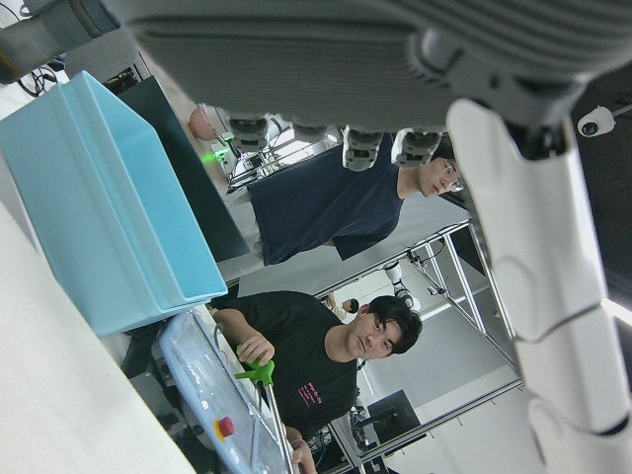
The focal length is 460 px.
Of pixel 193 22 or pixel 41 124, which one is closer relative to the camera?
pixel 193 22

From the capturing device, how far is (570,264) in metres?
0.078

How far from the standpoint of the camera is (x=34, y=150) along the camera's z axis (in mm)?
492

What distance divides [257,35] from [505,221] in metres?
0.051

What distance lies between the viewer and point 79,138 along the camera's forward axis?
48.6 cm

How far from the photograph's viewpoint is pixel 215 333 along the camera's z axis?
0.857m

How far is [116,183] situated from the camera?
1.602 ft

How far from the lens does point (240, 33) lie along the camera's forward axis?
0.072 meters

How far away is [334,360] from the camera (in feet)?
5.024

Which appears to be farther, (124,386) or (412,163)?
(124,386)

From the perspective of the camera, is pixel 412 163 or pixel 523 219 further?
pixel 412 163

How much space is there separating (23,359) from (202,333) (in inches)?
16.46

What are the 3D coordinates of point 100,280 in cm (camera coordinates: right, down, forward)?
(-23.3, 4.9, 48.9)

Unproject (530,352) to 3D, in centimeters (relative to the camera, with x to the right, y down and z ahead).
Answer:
(4.2, 2.3, 8.9)

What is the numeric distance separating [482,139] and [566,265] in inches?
1.02

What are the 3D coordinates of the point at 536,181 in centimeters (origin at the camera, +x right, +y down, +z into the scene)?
(3.5, -0.9, 7.2)

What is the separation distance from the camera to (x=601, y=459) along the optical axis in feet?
0.294

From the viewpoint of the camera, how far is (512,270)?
0.270ft

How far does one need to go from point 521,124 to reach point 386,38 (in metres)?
0.025

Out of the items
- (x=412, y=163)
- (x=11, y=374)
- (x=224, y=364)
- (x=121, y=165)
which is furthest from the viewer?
(x=224, y=364)

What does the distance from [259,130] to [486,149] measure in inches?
3.91

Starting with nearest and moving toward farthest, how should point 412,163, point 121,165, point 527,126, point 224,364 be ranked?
point 527,126
point 412,163
point 121,165
point 224,364

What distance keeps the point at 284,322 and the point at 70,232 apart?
110.0cm
